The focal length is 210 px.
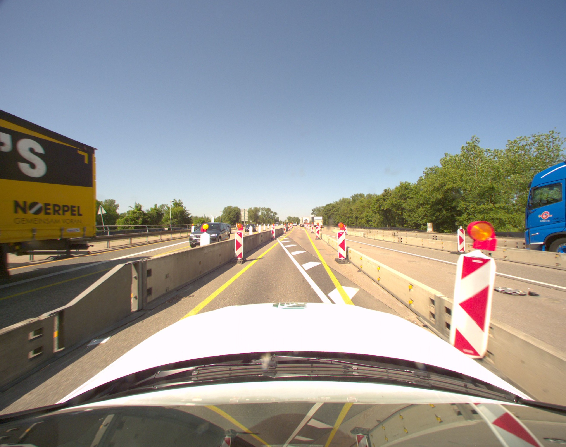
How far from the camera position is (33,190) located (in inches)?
208

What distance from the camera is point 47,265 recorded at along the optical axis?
5.75 metres

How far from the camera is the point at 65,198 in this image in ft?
20.0

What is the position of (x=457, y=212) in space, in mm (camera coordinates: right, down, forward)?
(21985, -1180, 27369)

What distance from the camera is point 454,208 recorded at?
29.1 meters

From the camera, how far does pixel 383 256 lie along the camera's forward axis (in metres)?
9.40

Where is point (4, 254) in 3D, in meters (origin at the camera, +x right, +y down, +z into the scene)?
(-6.38, 0.71, 4.77)

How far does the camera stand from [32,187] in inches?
209

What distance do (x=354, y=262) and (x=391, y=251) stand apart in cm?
473

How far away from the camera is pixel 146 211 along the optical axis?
25677 millimetres

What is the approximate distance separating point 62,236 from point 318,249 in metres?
10.7

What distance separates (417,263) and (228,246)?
279 inches

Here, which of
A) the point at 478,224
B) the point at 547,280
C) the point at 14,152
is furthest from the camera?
the point at 478,224

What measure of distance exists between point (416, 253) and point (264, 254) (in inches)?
289

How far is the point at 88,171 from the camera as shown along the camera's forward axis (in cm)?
690

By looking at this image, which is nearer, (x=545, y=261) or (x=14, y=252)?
(x=14, y=252)

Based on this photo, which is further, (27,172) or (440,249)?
(440,249)

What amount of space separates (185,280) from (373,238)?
17163 mm

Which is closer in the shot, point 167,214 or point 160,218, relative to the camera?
point 160,218

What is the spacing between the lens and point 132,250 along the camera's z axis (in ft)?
39.6

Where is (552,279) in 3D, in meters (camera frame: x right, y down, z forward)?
(6.81, 1.46, 5.43)

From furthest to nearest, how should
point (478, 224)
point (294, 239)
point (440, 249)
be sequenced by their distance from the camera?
point (478, 224)
point (294, 239)
point (440, 249)

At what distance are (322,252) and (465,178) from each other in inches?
1081
